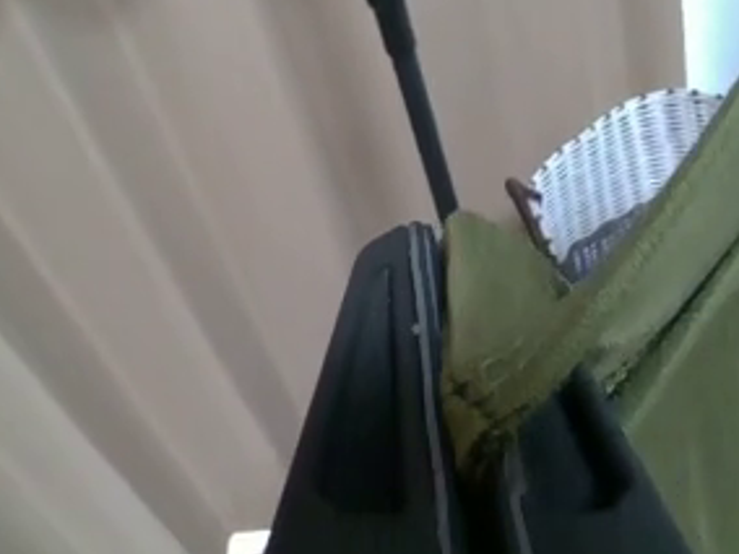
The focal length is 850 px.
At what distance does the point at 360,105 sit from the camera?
1.031 m

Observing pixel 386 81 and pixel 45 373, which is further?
pixel 386 81

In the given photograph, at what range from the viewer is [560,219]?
3.455 feet

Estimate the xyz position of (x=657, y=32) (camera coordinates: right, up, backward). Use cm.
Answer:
(46.4, 39.8, -139.6)

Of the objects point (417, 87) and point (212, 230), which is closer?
point (417, 87)

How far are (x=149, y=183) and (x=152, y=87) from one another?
0.099 meters

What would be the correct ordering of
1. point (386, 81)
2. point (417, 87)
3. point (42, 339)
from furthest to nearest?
1. point (386, 81)
2. point (42, 339)
3. point (417, 87)

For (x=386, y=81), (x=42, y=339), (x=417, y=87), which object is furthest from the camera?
(x=386, y=81)

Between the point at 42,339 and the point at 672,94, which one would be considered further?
the point at 672,94

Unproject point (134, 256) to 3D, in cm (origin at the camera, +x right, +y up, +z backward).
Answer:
(-25.2, 2.3, -91.2)

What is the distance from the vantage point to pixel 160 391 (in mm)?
1018

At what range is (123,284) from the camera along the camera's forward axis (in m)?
0.926

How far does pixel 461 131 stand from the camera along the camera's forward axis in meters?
1.172

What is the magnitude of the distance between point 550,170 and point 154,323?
1.602 feet

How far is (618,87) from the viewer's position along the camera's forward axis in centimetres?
137.4

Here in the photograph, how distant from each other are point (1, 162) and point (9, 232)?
0.073 metres

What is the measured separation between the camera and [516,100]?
1.222 metres

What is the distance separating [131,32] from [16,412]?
1.348ft

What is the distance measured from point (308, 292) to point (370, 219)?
0.125 metres

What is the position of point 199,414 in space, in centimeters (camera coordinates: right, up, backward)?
(-21.4, -17.1, -106.5)

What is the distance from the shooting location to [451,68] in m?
1.117

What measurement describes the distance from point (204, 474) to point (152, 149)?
450 millimetres

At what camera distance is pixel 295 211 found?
40.55 inches
